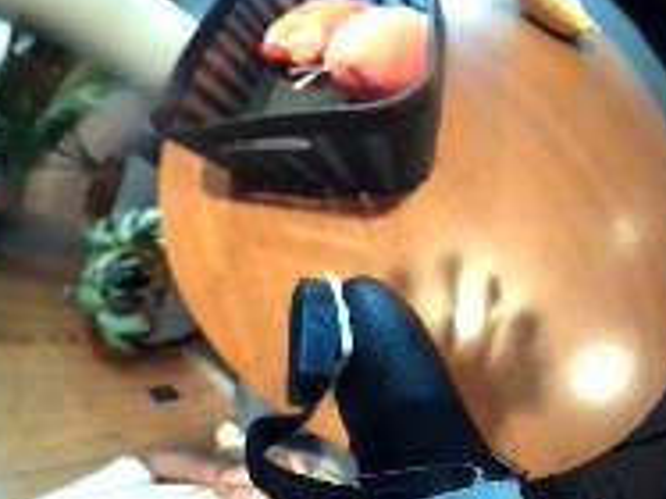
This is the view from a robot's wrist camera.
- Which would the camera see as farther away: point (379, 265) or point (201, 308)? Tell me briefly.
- Point (201, 308) is further away.
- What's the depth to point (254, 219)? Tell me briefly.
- Estimated at 31.4 centimeters.
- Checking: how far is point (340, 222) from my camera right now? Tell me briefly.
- 28.6 centimeters from the camera.
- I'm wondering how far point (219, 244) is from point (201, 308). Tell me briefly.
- Roughly 8.4 centimeters in a straight line.
